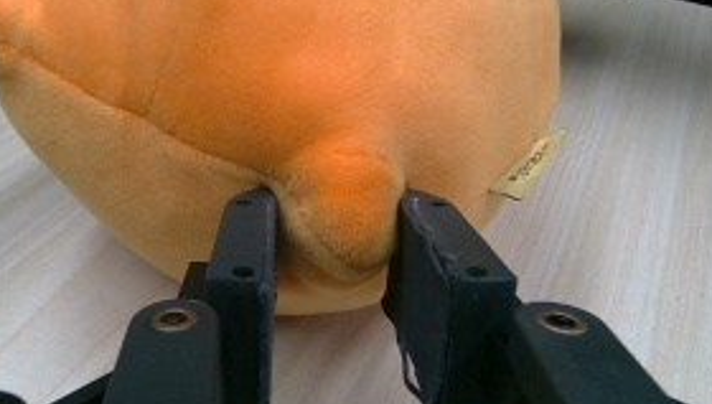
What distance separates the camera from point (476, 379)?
3.13 inches

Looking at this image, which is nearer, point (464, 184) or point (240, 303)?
point (240, 303)

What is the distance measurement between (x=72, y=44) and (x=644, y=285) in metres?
0.169

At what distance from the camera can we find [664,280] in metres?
0.179

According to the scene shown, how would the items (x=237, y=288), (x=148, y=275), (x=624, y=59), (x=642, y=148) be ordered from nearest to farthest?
(x=237, y=288) < (x=148, y=275) < (x=642, y=148) < (x=624, y=59)

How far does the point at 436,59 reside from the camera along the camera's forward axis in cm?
11.5

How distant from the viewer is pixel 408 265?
0.091 m

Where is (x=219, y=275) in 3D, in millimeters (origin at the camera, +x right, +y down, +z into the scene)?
(-18, 10, 71)

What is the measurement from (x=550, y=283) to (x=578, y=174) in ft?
0.195

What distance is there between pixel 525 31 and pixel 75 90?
9.8cm

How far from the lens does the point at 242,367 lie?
0.243ft

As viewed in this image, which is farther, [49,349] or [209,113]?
[49,349]

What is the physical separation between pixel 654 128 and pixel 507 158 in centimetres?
15.0

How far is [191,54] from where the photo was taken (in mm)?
103

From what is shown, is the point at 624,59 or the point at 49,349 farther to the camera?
the point at 624,59

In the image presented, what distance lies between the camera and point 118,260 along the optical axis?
0.156 meters

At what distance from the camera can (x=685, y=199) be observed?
0.211 meters

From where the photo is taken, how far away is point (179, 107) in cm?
10.6

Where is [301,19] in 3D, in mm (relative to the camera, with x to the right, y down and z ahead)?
(-11, -35, 105)

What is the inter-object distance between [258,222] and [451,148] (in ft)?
0.129

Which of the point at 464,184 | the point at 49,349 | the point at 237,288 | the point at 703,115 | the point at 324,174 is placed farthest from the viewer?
the point at 703,115

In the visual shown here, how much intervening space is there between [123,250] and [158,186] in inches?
2.80

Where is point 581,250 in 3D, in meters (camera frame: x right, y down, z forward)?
(0.071, 0.015, 0.185)
